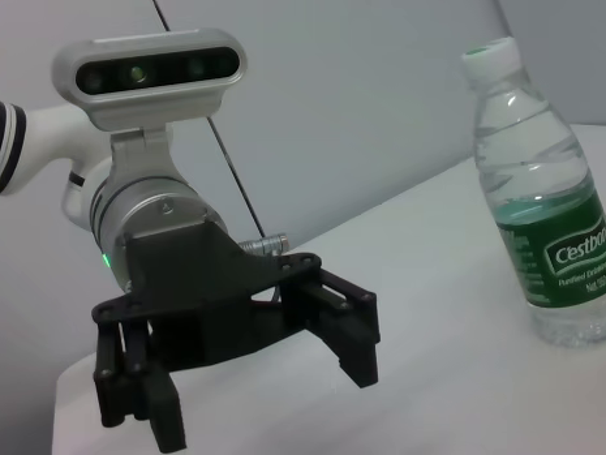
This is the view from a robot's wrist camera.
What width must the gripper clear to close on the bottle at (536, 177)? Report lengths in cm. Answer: Looks like 5.8 cm.
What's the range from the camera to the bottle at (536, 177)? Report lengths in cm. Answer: It's 42.3 cm away.
